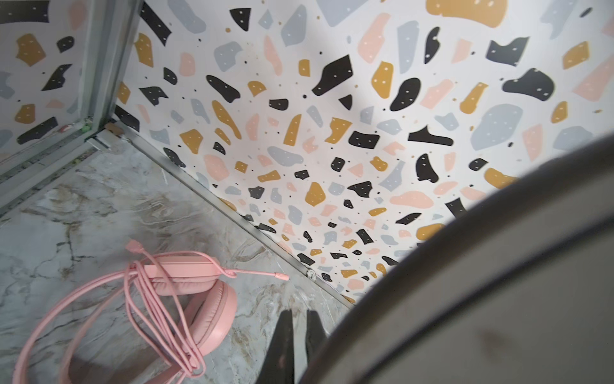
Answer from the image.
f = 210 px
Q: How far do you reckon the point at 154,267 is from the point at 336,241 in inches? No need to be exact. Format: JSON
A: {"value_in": 15}
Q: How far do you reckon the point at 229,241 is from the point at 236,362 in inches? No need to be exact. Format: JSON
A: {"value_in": 8}
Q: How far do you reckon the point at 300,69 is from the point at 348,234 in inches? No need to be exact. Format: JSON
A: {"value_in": 13}
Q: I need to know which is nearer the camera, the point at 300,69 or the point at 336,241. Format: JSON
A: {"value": "point at 300,69"}
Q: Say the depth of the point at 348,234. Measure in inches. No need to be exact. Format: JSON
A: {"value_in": 20}
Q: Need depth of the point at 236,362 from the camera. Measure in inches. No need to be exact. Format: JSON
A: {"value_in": 15}
